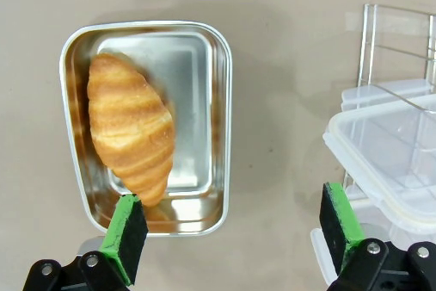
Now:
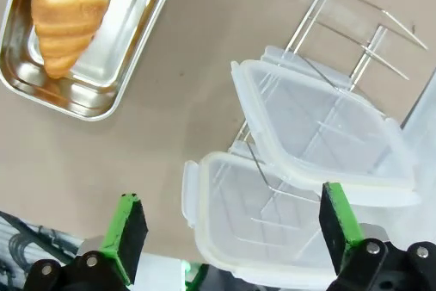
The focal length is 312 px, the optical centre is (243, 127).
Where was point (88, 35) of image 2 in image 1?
[169, 157]
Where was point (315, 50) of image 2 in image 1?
[384, 69]
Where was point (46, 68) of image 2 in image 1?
[142, 201]
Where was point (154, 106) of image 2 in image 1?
[257, 190]
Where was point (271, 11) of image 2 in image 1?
[329, 54]
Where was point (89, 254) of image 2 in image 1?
on the gripper
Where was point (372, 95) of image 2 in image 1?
out of view
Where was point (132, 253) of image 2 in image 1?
on the gripper
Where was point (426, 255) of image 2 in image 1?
on the gripper
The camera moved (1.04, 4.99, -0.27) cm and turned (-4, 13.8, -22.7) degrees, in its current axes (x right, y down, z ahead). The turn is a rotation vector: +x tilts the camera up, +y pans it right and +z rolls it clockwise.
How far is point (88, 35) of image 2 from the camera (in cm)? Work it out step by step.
In image 1: (169, 157)
Lens distortion: too large to triangulate
Estimated depth ≈ 24.3 cm
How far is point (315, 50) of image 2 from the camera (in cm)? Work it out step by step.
In image 1: (384, 69)
Lens distortion: too large to triangulate
Estimated depth ≈ 32.5 cm
